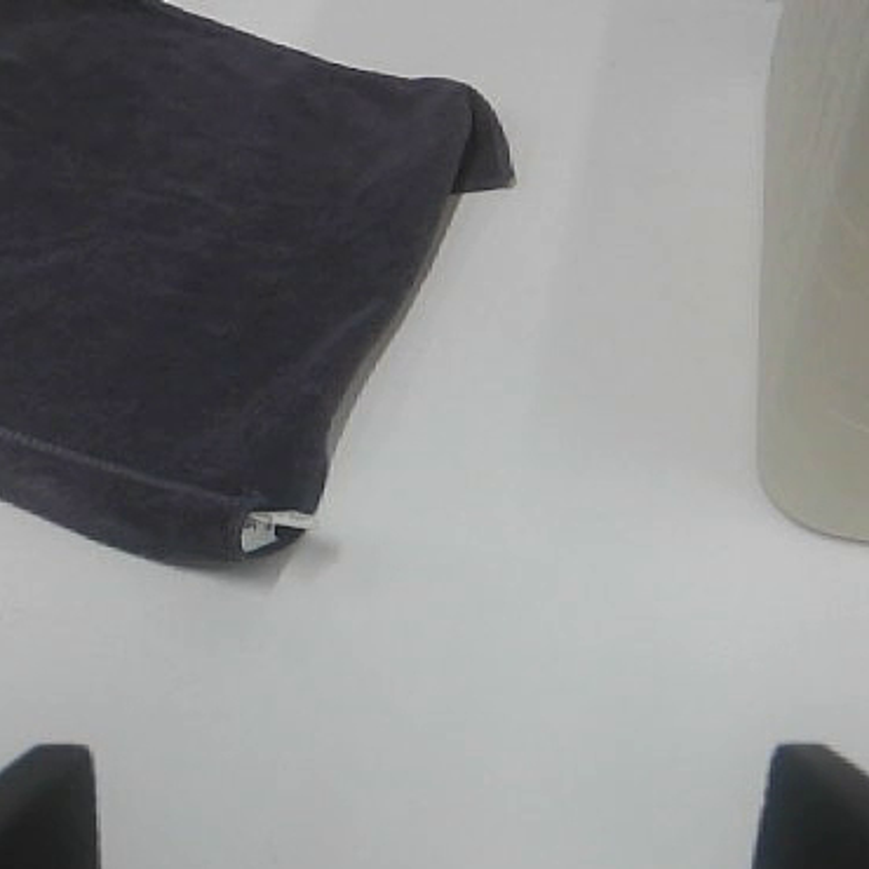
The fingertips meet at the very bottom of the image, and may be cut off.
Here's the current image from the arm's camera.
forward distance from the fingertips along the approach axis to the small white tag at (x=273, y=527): 294mm
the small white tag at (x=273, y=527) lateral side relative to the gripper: Left
